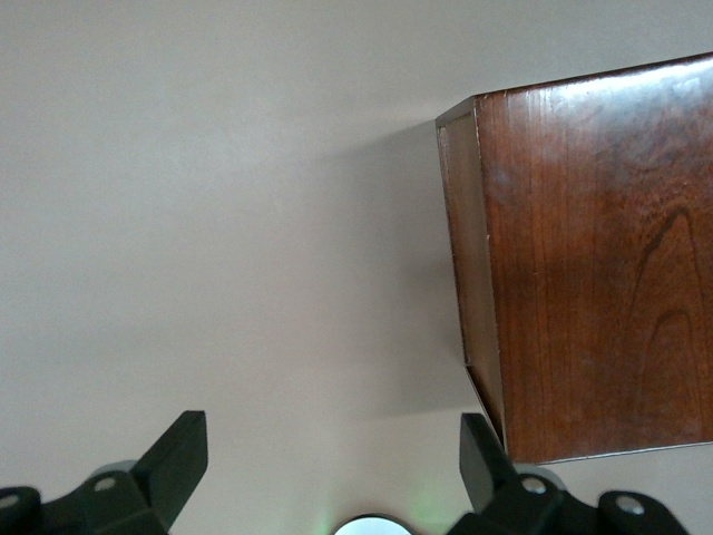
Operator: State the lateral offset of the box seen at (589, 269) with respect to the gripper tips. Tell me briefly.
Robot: Around 20.5 centimetres to the right.
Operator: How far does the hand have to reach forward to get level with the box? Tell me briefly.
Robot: 20.6 centimetres or so.
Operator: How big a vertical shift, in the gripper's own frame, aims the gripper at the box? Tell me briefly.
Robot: Just 4.7 centimetres up.
